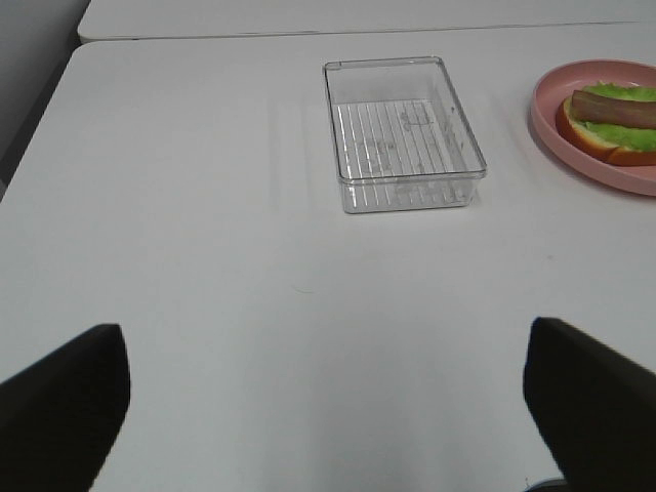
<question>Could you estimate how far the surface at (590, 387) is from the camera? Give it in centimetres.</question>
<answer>9.6 centimetres</answer>
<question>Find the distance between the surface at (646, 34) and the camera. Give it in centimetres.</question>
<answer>69.2 centimetres</answer>
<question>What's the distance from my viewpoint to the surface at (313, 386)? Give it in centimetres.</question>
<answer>36.6 centimetres</answer>
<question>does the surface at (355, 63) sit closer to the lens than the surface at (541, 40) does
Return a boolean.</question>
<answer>True</answer>
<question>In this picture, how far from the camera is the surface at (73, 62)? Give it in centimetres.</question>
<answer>65.1 centimetres</answer>
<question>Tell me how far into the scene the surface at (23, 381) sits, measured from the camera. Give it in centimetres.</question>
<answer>8.9 centimetres</answer>
